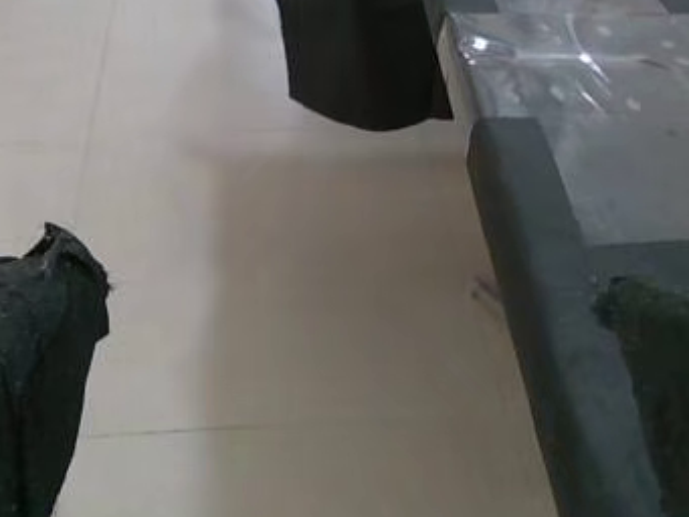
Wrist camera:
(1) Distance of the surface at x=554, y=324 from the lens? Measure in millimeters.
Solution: about 200 millimeters
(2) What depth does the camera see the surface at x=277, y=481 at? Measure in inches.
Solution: about 35.4 inches
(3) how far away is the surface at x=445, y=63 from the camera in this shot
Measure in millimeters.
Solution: about 293 millimeters
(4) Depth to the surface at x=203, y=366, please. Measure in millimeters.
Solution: about 989 millimeters
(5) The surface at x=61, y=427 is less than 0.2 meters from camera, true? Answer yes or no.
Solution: yes
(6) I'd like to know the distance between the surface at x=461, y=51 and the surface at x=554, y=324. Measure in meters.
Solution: about 0.120 meters
